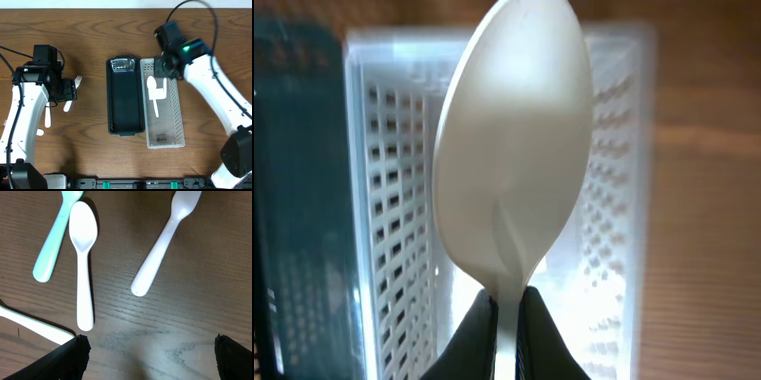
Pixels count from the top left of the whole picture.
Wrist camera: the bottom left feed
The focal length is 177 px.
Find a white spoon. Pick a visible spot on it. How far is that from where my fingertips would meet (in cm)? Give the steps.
Where the fingertips would meet: at (148, 345), depth ≈ 9.5 cm
White spoon: at (82, 265), depth ≈ 21.3 cm
Ahead = object depth - fingertip depth = 21.3 - 9.5 = 11.8 cm
Right of the fingertips ≈ -8.1 cm
Down from the fingertips ≈ -5.4 cm
Distance = √(ahead² + right² + down²) = √(11.8² + (-8.1)² + (-5.4)²) = 15.3 cm
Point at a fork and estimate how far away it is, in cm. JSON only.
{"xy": [162, 244], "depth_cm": 20.8}
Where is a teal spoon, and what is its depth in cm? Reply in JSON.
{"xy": [56, 239], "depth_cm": 20.7}
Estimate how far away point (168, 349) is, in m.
0.248
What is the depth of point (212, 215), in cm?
20.2
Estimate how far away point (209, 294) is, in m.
0.226
